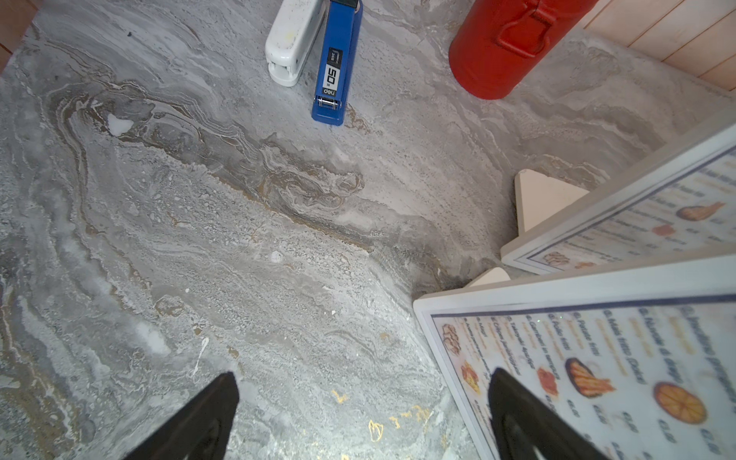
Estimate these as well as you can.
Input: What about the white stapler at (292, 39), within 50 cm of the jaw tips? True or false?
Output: True
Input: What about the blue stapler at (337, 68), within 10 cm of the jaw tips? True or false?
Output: False
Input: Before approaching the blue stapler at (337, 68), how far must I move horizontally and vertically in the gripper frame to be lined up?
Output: Left 2.2 cm / up 10.9 cm
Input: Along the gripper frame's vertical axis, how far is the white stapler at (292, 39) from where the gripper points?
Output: Up 13.0 cm
